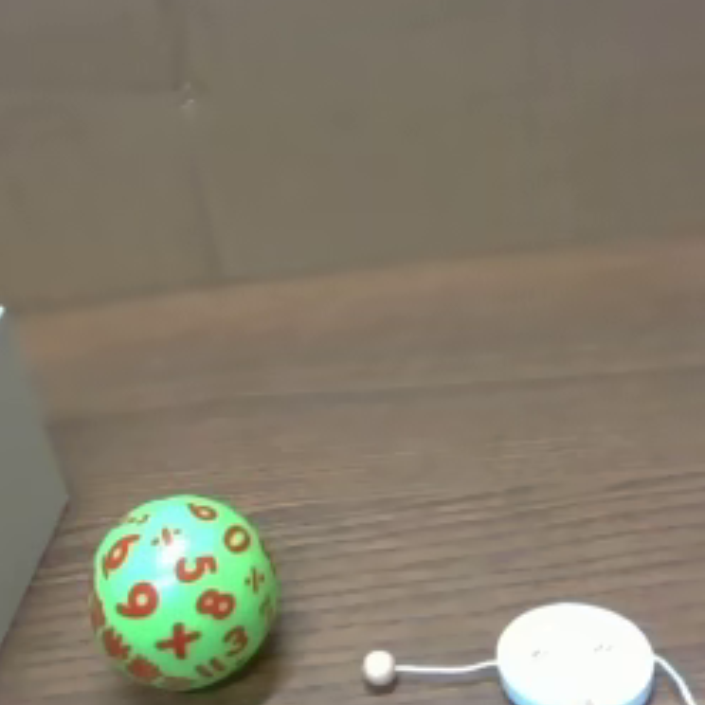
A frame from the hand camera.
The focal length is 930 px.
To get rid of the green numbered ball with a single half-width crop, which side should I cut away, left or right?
left

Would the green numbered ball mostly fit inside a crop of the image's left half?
yes

